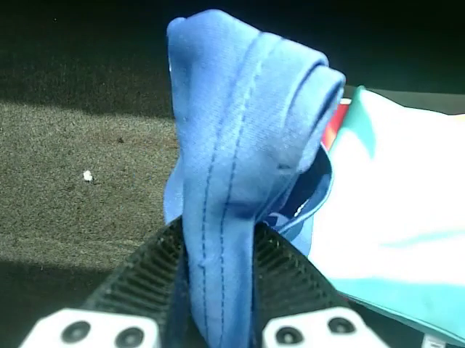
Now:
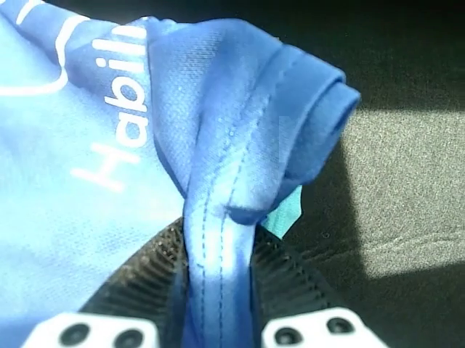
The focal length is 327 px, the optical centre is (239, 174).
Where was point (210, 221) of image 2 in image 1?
moved
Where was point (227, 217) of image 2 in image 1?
moved
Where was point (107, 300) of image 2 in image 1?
on the gripper
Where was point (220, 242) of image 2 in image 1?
moved
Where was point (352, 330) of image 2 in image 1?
on the gripper
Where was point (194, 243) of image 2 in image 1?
moved
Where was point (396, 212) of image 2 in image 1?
out of view
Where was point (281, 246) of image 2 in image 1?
on the gripper
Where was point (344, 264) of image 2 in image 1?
out of view
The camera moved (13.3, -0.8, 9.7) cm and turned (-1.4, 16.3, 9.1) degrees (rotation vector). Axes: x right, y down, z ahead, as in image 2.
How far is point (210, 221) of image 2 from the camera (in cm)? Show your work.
Match in image 1: it moved, so can't triangulate
Depth ≈ 11.2 cm
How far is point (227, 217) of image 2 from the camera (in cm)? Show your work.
Match in image 1: it moved, so can't triangulate
Depth ≈ 11.3 cm
